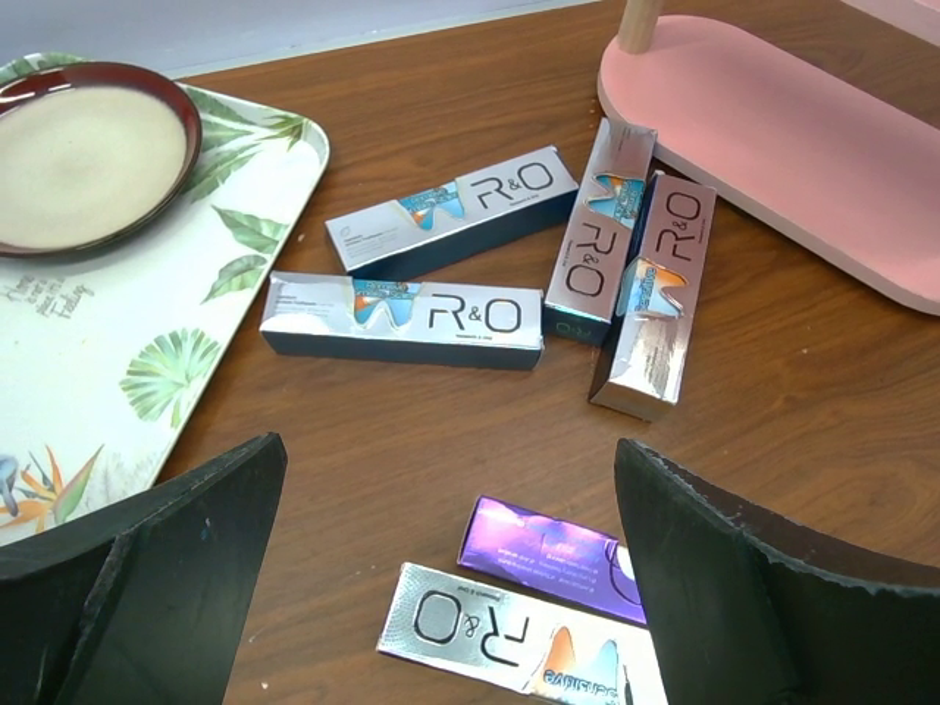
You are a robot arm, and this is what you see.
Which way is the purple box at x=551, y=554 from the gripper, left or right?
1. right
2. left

1.

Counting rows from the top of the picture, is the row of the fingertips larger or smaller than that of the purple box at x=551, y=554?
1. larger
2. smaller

2.

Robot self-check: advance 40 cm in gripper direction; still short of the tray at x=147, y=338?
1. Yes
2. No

2.

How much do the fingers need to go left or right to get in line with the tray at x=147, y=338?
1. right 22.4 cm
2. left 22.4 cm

2.

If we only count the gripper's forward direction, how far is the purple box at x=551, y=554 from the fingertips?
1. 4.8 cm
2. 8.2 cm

1.

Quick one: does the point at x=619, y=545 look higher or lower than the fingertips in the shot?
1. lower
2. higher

1.

